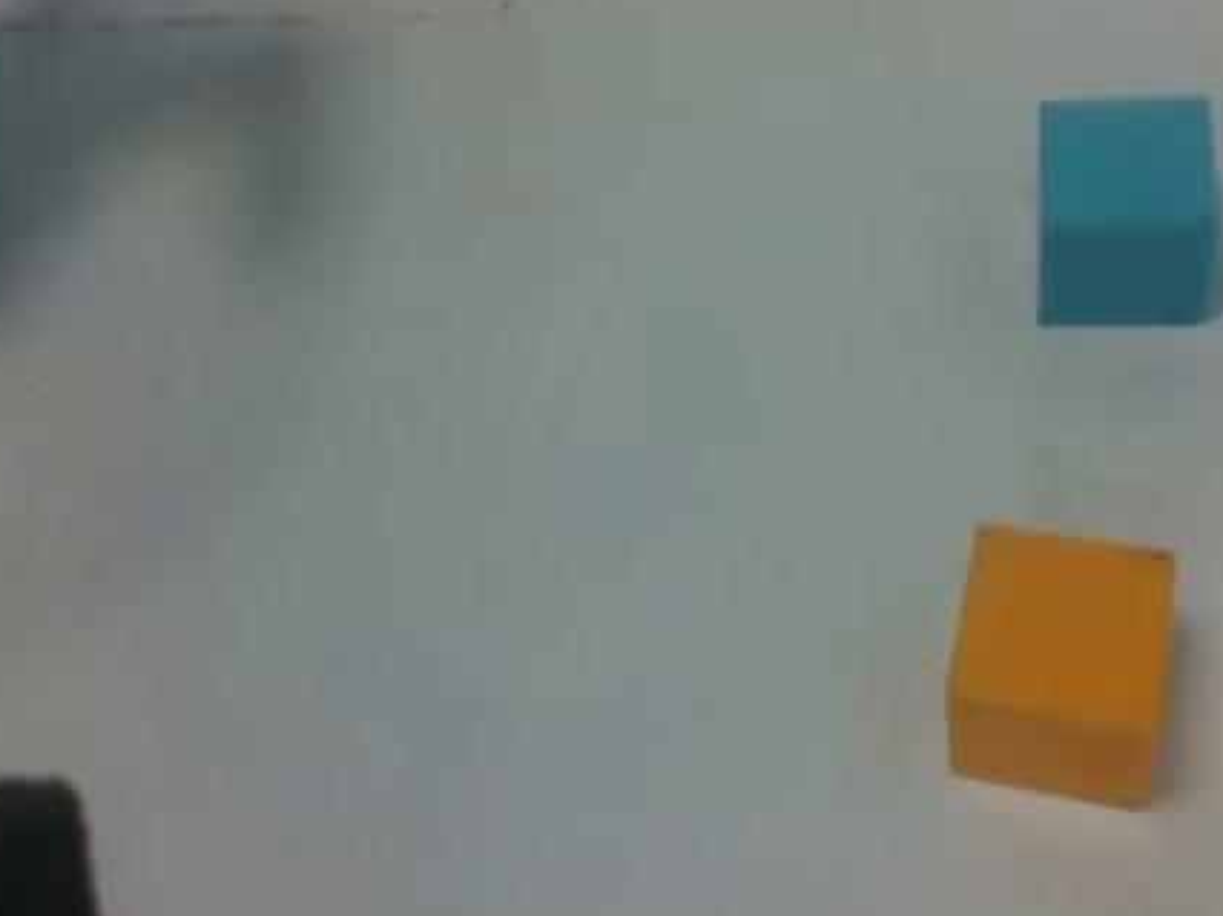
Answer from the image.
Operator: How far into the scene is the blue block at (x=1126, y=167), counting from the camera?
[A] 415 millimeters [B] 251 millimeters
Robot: [A]
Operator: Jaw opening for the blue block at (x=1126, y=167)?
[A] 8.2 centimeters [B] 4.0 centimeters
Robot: [B]
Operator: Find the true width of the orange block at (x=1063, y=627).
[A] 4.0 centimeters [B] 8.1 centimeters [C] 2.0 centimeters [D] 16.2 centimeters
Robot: [A]
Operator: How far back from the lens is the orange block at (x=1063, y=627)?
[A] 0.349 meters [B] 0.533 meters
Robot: [A]
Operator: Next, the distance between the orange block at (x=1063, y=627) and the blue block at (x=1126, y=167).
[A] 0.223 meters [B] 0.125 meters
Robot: [B]
